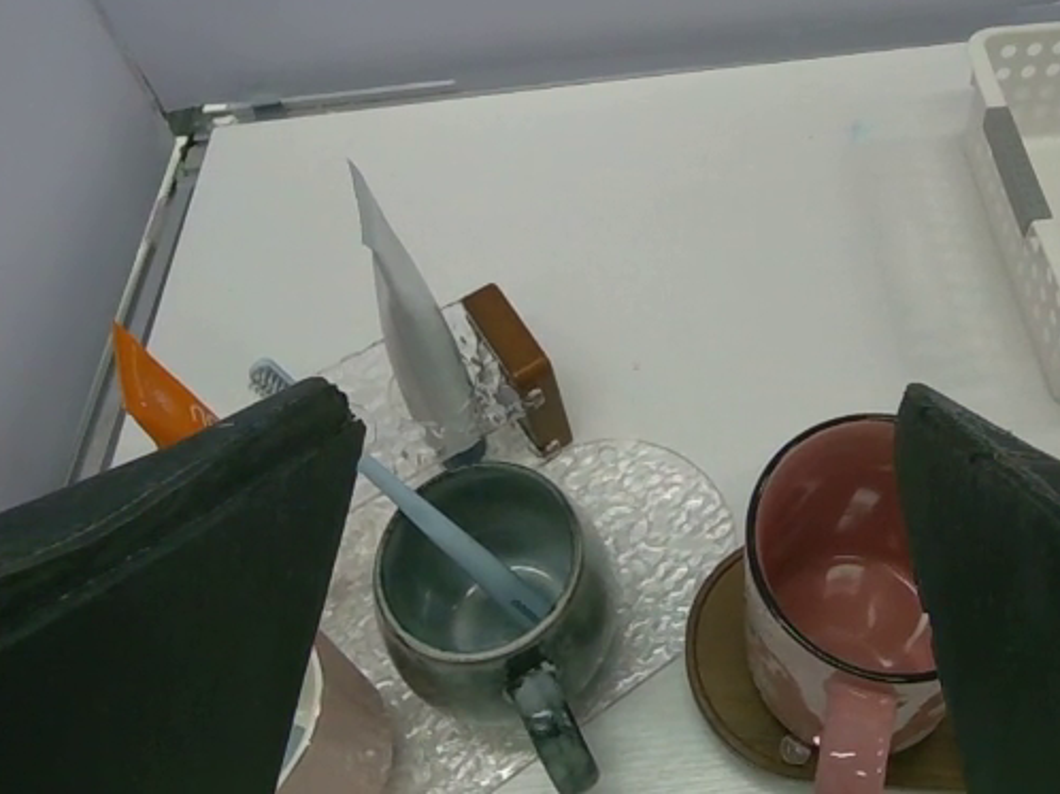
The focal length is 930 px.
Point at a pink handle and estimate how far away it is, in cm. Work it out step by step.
Pixel: (858, 707)
Edge pixels: (820, 733), (890, 742)
Apparent size = √((890 - 820)² + (742 - 733)²) = 71 px
True size ≈ 1.9 cm
Distance = focal length · true size / apparent size = 930 · 1.9 / 71 = 24.9 cm
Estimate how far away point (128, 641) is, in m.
0.086
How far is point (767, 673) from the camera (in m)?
0.321
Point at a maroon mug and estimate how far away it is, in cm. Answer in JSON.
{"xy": [833, 611], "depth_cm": 37.2}
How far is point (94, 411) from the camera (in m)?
0.542
